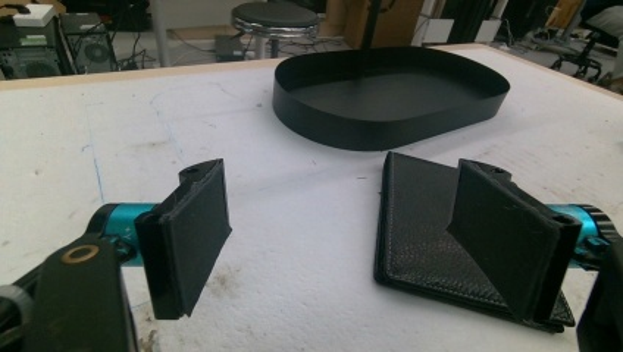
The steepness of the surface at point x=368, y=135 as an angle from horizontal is 86 deg.
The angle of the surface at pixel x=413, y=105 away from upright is 90 deg.
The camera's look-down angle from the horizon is 38 deg.
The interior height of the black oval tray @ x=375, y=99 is 1.1 inches.
